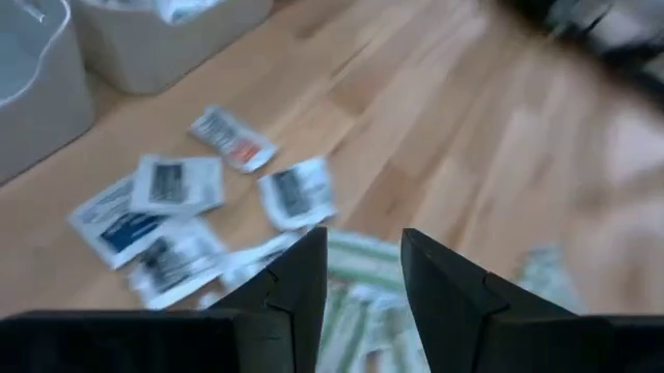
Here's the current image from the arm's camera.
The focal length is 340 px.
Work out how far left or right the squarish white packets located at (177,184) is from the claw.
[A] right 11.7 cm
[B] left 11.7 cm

[B] left 11.7 cm

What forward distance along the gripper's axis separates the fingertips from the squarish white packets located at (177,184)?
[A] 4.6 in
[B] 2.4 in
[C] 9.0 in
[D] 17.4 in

[A] 4.6 in

